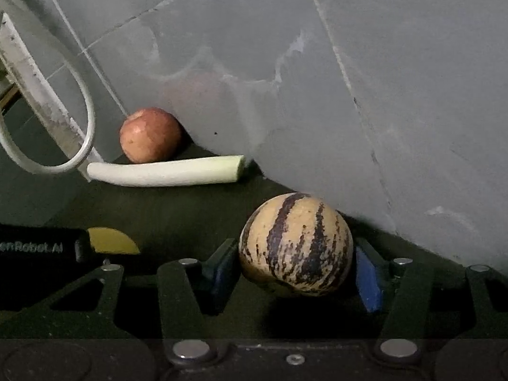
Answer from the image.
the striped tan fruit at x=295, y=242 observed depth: 120 mm.
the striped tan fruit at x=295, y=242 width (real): 42 mm.
